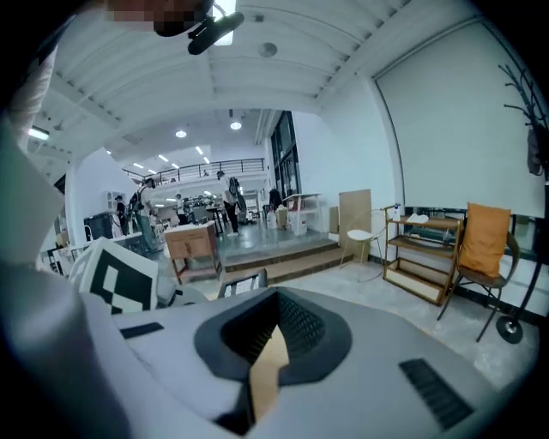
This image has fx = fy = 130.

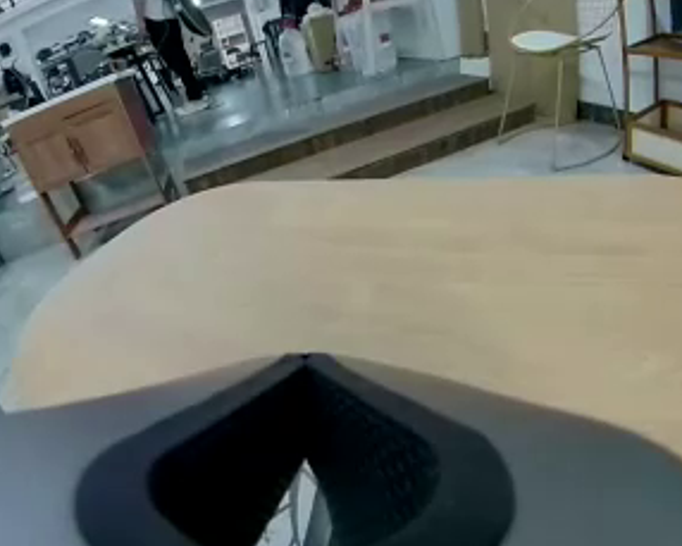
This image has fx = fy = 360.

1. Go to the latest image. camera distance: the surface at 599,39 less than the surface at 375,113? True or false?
True
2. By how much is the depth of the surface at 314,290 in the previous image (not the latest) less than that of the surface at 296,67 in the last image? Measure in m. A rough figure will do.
1.8 m
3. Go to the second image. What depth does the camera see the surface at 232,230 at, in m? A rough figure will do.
0.5 m
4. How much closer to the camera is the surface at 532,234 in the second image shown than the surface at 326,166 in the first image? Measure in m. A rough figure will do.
1.9 m
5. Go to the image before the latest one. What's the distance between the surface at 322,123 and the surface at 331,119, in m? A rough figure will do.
0.3 m
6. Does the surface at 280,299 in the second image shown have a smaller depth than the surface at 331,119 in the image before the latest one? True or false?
True
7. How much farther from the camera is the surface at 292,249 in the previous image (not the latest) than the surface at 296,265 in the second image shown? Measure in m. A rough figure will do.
1.6 m
